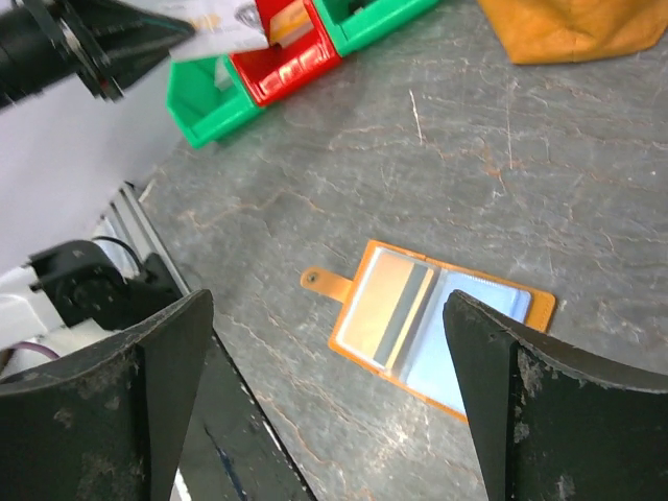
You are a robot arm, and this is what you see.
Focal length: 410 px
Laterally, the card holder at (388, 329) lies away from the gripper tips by 5 cm to the right.
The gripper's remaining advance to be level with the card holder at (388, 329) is 8 cm.
